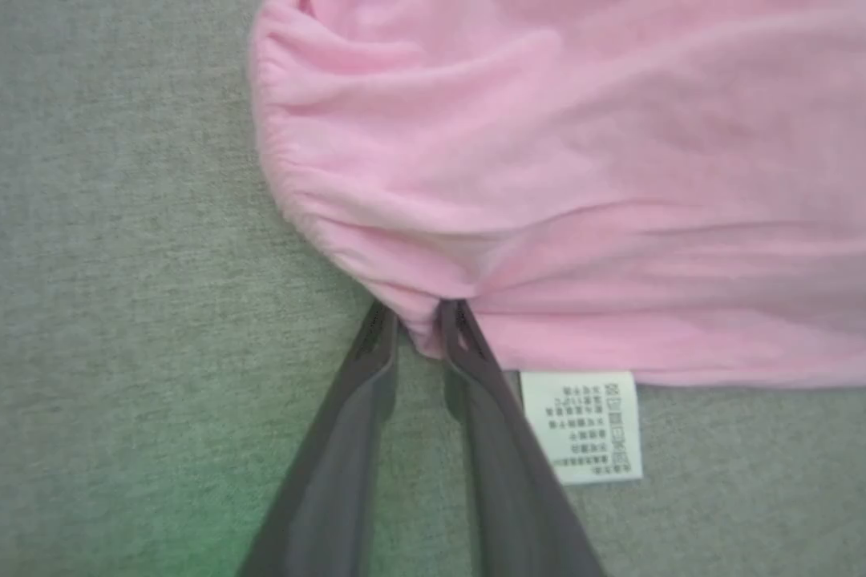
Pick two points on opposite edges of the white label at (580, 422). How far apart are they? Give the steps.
Actual span: about 2.6 cm
Opposite edges: (577, 373), (584, 484)
Span in pixels = sqrt((584 - 577)^2 + (484 - 373)^2) = 111 px
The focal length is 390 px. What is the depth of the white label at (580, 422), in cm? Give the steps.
Distance = focal length * actual span / span in pixels = 390 * 2.6 / 111 = 9.1 cm
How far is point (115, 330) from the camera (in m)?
0.090
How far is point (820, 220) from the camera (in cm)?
10.4
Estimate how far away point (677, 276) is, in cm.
10.1
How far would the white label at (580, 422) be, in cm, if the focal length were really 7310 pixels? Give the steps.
Distance = focal length * actual span / span in pixels = 7310 * 2.6 / 111 = 171.2 cm
